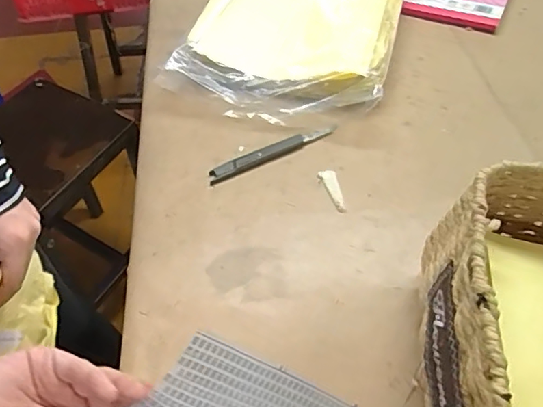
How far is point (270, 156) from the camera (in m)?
0.617
